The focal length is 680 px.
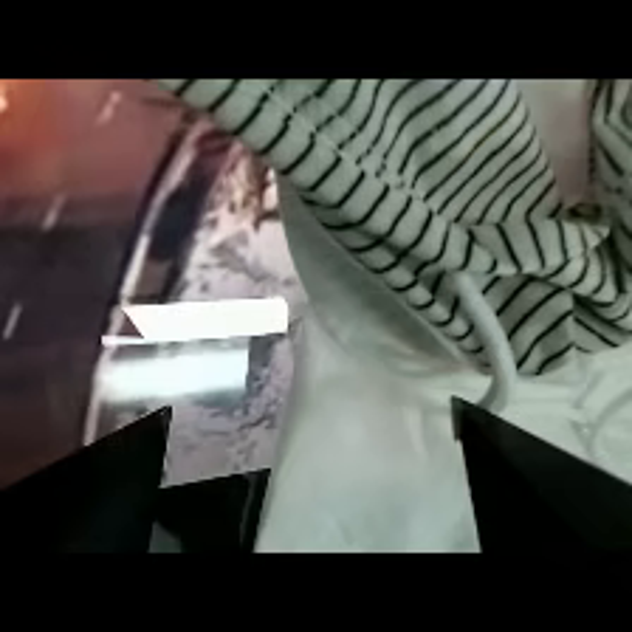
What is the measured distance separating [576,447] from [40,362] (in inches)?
7.18

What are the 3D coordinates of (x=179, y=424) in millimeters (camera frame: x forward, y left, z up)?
(189, 32, -27)

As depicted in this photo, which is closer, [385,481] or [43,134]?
[43,134]

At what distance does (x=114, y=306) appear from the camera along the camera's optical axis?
163mm

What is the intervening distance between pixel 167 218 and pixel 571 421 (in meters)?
0.160

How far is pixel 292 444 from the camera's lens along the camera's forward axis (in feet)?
0.669

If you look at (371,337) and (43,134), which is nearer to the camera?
(43,134)

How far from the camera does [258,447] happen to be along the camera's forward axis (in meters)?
0.203

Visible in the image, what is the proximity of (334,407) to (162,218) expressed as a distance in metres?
0.078

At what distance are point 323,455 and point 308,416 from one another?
0.016 m

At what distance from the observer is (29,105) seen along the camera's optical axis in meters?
0.135

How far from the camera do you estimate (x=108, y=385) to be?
0.175 metres

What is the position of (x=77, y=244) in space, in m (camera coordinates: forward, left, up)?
(0.152, 0.049, 0.019)

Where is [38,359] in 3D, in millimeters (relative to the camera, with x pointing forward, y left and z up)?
(164, 62, -8)

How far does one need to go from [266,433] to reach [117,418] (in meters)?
0.045

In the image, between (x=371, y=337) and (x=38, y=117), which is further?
(x=371, y=337)

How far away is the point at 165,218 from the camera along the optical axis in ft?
0.512

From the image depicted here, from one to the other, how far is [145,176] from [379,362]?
0.289 ft

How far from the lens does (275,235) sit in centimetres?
16.8

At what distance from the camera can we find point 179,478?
19.9 cm

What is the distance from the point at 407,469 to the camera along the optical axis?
0.729 ft
